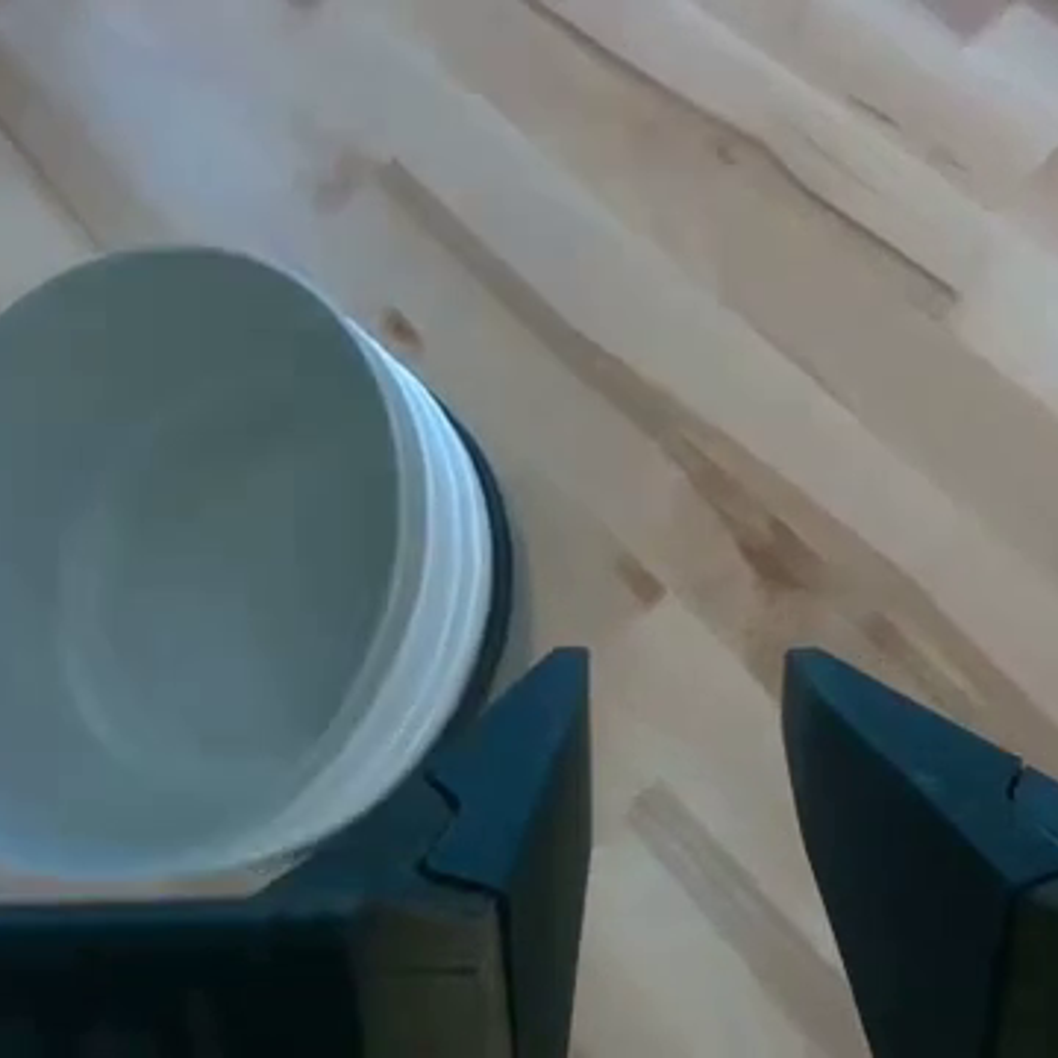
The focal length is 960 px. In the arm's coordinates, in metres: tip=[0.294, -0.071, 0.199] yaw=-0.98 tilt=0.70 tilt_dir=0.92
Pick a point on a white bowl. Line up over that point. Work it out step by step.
White bowl: at (174, 589)
Going straight down, the gripper lands at: (827, 773)
Error right in the image: about -0.197 m
Error up in the image: about 0.055 m
Image right, in the arm's axes = (cos(yaw), sin(yaw)) = (cos(-0.98), sin(-0.98)) = (0.557, -0.830)
Image up, in the arm's axes = (-sin(yaw), cos(yaw)) = (0.830, 0.557)
Move = error right * image right + error up * image up = -0.197 * (0.557, -0.830) + 0.055 * (0.830, 0.557) = (-0.064, 0.194) m
New position = tip + move = (0.294, -0.071) + (-0.064, 0.194) = (0.230, 0.123) m
Length of the move = sqrt((-0.064)^2 + 0.194^2) = 0.204 m
Lined up before the move (within 0.02 m)? 0.204 >= 0.02, so no
